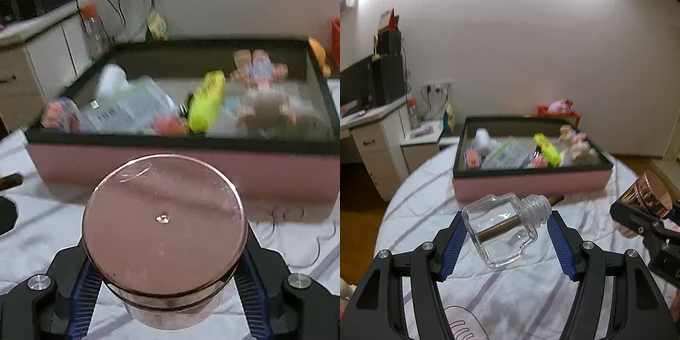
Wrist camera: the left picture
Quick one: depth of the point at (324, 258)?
19.0 centimeters
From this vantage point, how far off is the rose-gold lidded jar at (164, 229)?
7.9 centimeters
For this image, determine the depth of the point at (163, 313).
8.2 centimeters
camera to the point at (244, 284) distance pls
8.9 centimeters
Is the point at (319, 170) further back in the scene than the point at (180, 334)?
yes
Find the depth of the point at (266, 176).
22.7 centimeters
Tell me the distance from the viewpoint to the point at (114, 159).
25.8 centimeters
